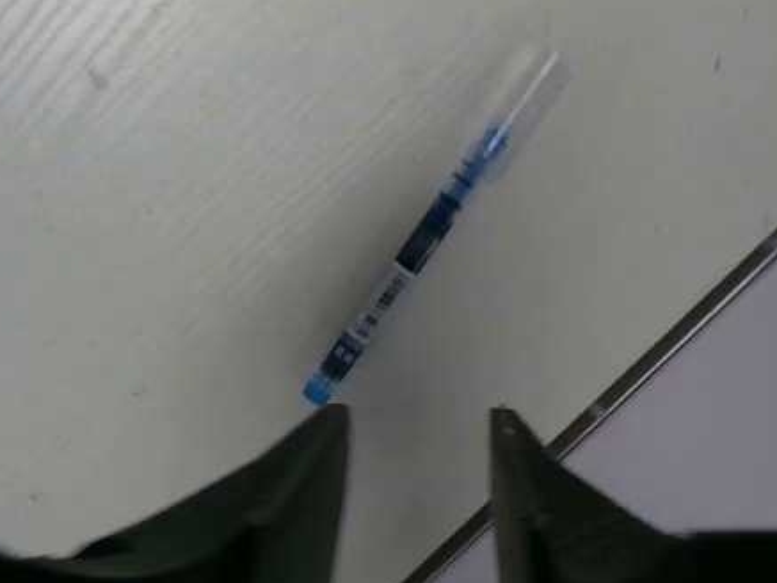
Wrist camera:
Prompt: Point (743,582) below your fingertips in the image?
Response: Yes.

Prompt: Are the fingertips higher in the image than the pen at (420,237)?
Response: No.

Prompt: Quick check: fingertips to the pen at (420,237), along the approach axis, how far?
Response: Roughly 3.7 in.

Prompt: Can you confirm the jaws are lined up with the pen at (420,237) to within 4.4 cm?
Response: Yes.

